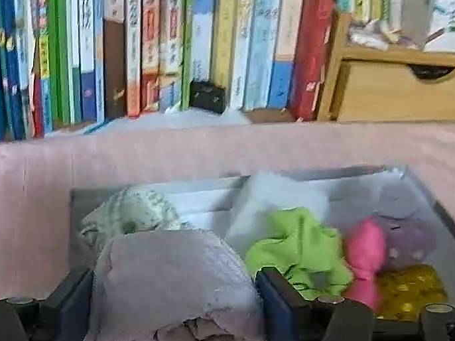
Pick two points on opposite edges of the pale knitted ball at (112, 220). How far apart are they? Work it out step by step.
Physical span ≈ 6.7 cm
Edge pixels: (78, 233), (169, 201)
Apparent span = sqrt((169 - 78)^2 + (233 - 201)^2) = 96 px
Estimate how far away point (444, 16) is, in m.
0.485
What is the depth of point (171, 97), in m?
0.528
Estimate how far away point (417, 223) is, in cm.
33.2
